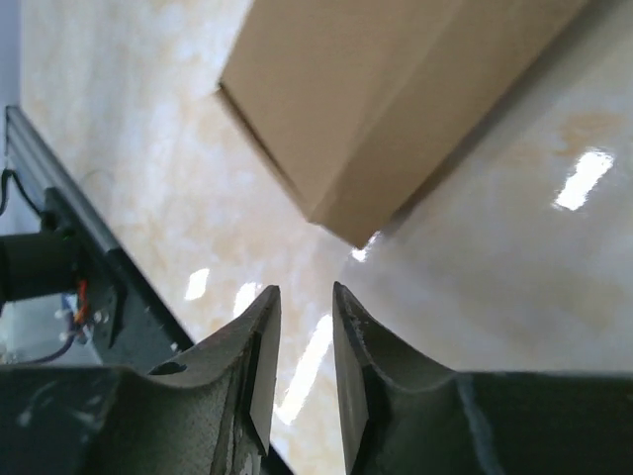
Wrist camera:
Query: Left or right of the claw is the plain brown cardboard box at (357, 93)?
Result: right
